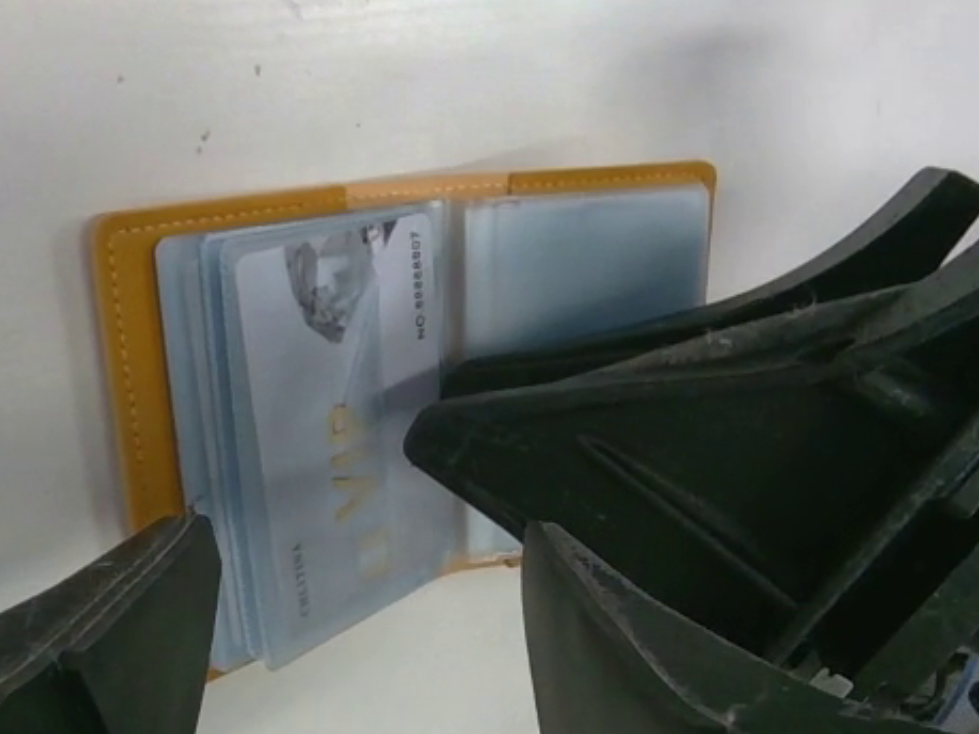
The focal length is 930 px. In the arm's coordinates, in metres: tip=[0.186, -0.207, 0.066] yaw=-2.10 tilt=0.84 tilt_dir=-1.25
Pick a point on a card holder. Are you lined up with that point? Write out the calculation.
Card holder: pixel (129, 372)
Spot straight below the gripper: (218, 451)
Error right in the image ≈ -0.016 m
Error up in the image ≈ 0.018 m
Image right, in the arm's axes = (cos(yaw), sin(yaw)) = (cos(-2.10), sin(-2.10)) = (-0.505, -0.863)
Image up, in the arm's axes = (-sin(yaw), cos(yaw)) = (0.863, -0.505)
Move = error right * image right + error up * image up = -0.016 * (-0.505, -0.863) + 0.018 * (0.863, -0.505) = (0.024, 0.005) m
Goal = tip + move = (0.186, -0.207) + (0.024, 0.005) = (0.210, -0.202) m
Length of the move = sqrt(0.024^2 + 0.005^2) = 0.025 m
Lined up (within 0.02 m)? 0.025 >= 0.02, so no
